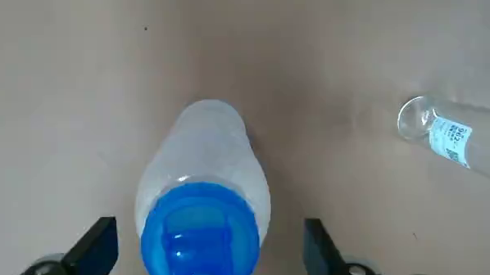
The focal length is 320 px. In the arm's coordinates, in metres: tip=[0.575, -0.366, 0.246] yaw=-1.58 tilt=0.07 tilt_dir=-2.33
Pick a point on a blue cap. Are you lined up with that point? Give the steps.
Blue cap: at (199, 240)
Spot straight below the gripper: (212, 222)
Gap right in the picture ≈ -0.004 m
Gap up in the picture ≈ 0.009 m (measured parallel to the ground, though from here the point appears below the landing spot)
Picture right, in the arm's axes = (cos(yaw), sin(yaw)) = (cos(-1.58), sin(-1.58)) = (-0.009, -1.000)
Picture up, in the arm's axes = (-sin(yaw), cos(yaw)) = (1.000, -0.009)
Move = gap right × picture right + gap up × picture up = -0.004 × (-0.009, -1.000) + 0.009 × (1.000, -0.009) = (0.009, 0.004) m
Goal = tip + move = (0.575, -0.366) + (0.009, 0.004) = (0.584, -0.362) m
Distance to move = √(0.009² + 0.004²) = 0.010 m
Lined up (within 0.02 m)? 0.010 < 0.02, so yes
